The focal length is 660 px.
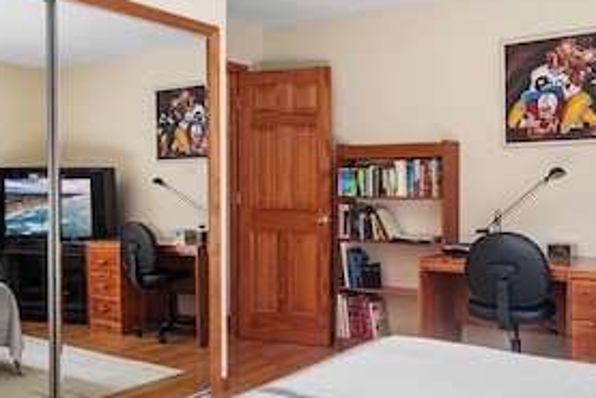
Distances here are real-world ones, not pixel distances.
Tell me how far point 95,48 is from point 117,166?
57cm

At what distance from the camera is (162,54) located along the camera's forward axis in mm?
3482

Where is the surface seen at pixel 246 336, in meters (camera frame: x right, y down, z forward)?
(-0.38, 1.04, 4.96)

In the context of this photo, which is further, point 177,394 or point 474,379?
point 177,394

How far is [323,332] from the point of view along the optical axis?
4.64 metres

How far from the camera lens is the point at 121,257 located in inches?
132

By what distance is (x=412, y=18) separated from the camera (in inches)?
180

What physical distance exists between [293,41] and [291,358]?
2.43 metres

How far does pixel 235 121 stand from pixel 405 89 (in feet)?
4.28

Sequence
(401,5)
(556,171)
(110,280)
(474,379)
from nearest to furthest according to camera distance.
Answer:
(474,379) < (110,280) < (556,171) < (401,5)

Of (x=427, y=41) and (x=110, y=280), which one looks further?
(x=427, y=41)

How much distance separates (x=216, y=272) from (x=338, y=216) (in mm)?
1255

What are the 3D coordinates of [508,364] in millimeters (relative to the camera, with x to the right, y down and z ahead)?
(696, 544, 2121)

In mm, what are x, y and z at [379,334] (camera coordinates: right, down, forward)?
(583, 952, 4583)

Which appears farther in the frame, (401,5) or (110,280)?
(401,5)

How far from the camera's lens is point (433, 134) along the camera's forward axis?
448 cm

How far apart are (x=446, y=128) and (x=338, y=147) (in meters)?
0.78

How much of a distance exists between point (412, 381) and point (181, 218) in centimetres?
194

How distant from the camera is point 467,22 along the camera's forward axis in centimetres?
433

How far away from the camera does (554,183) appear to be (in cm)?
400

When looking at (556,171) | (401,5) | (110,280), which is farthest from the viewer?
(401,5)

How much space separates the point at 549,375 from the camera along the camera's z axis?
6.58 feet

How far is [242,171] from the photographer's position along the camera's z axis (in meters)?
5.00
